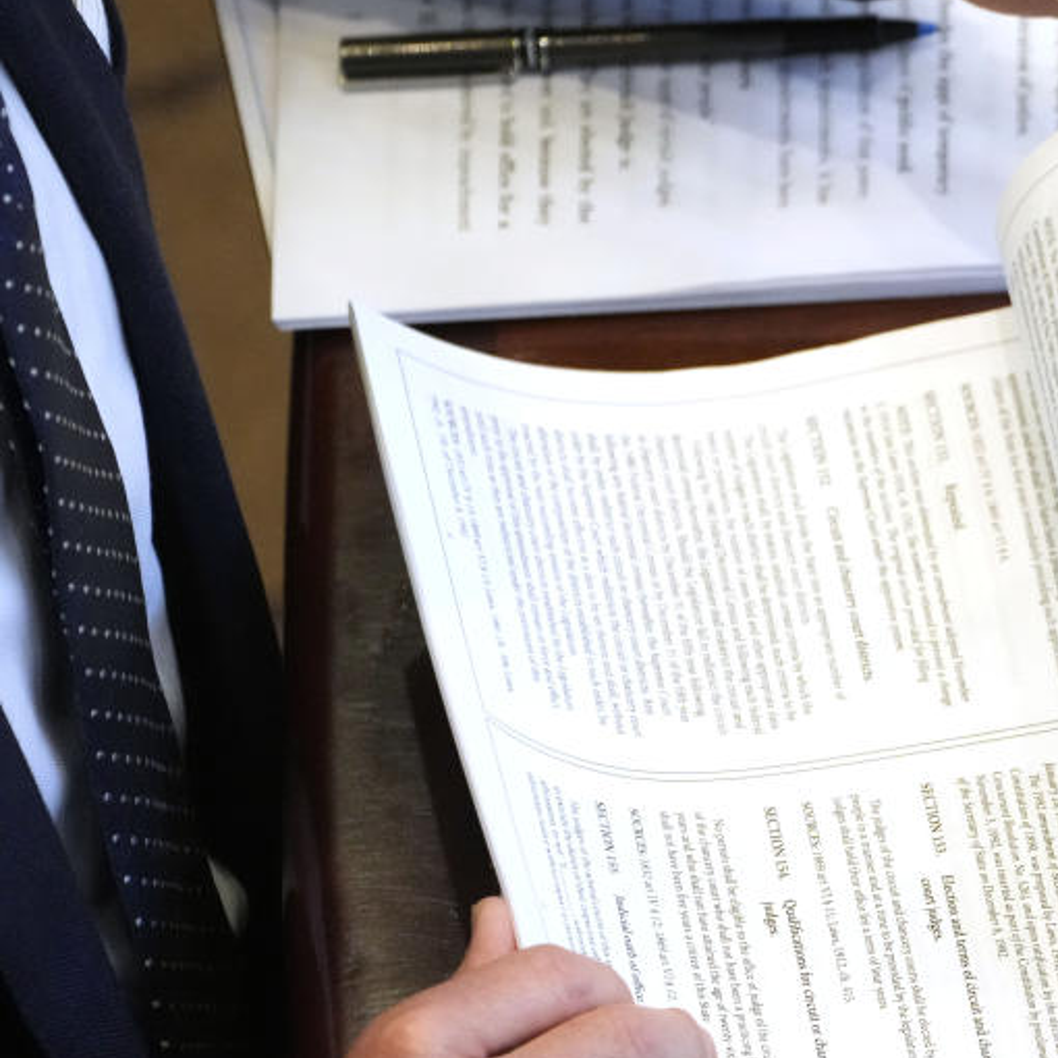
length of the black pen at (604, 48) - 14 cm
